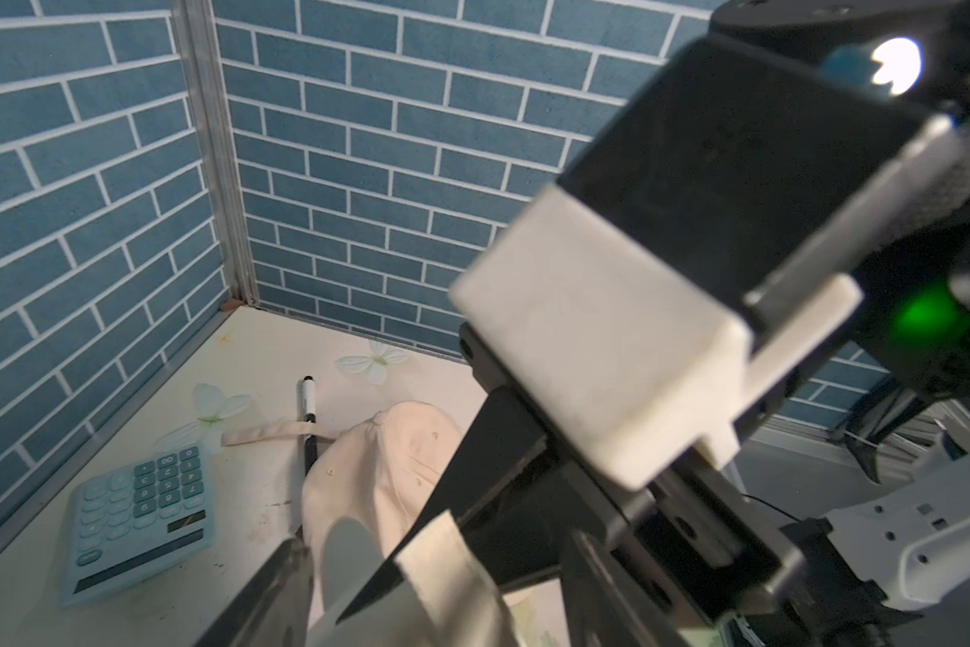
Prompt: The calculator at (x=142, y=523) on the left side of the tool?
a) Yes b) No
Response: a) Yes

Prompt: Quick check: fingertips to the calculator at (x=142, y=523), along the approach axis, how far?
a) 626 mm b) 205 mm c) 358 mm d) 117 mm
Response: b) 205 mm

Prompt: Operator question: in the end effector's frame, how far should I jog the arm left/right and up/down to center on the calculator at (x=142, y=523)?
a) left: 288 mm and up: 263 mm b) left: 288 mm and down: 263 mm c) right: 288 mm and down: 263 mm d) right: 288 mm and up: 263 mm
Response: b) left: 288 mm and down: 263 mm

